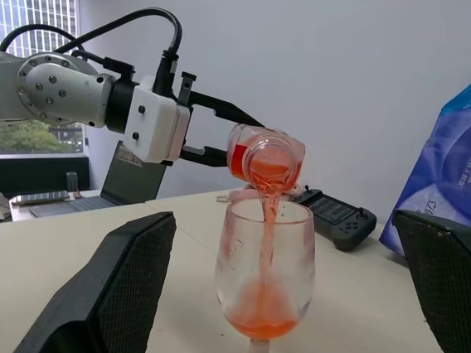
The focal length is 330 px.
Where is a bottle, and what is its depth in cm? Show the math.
Location: (265, 157)
Opposite edges: (258, 189), (270, 129)
Apparent span = √((270 - 258)² + (189 - 129)²) = 61 px
Physical span ≈ 4.0 cm
Distance from the camera = focal length × physical span / apparent span = 330 × 4.0 / 61 = 21.6 cm
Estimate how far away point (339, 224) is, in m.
0.59
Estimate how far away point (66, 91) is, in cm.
26.6
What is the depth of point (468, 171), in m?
0.48
